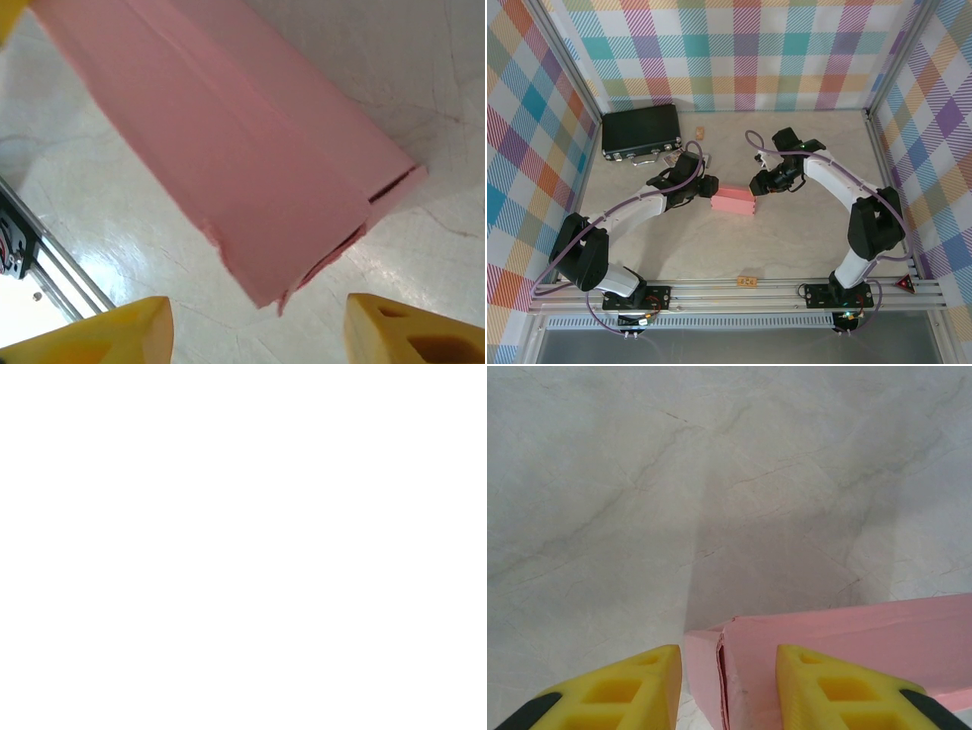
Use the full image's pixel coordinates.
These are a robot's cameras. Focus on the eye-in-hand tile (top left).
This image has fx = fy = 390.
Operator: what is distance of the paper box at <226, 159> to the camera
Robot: About 0.11 m.
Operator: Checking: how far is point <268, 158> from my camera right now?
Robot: Close to 0.11 m.
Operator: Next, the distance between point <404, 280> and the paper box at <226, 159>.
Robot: Approximately 0.14 m.
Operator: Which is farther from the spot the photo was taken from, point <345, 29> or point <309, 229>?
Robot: The farther one is point <345, 29>.
